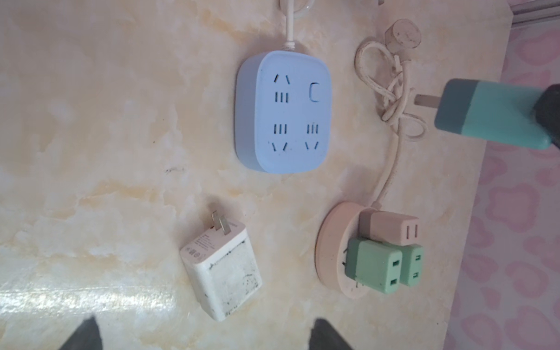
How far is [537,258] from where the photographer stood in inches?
27.57

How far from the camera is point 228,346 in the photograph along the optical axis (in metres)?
0.302

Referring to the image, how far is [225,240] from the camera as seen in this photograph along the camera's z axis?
0.248m

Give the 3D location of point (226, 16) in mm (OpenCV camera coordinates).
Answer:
(-45, -125, 253)

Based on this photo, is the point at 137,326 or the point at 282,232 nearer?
the point at 137,326

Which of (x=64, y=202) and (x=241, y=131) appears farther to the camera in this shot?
(x=241, y=131)

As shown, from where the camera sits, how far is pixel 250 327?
320 millimetres

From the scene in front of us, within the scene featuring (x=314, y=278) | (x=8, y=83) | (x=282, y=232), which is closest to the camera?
(x=8, y=83)

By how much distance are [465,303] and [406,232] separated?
0.497 m

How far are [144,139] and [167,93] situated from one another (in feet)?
0.124

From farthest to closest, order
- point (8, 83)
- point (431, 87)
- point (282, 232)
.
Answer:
point (431, 87), point (282, 232), point (8, 83)

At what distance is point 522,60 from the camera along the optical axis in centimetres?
76.5

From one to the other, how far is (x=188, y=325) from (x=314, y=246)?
0.546 feet

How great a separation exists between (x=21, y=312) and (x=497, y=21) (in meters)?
0.845

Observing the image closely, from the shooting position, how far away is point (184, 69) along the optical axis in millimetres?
231

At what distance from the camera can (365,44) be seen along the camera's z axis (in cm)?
39.0

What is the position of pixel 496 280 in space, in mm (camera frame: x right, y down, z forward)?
(398, 187, 729)

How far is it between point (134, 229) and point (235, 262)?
0.084 metres

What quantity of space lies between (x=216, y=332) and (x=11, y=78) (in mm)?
254

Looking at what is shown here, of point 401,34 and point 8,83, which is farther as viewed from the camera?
point 401,34

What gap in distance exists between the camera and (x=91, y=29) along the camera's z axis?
0.583ft

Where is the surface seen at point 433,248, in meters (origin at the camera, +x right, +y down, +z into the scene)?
(0.244, 0.113, 0.606)

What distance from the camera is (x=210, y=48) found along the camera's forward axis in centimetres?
24.5
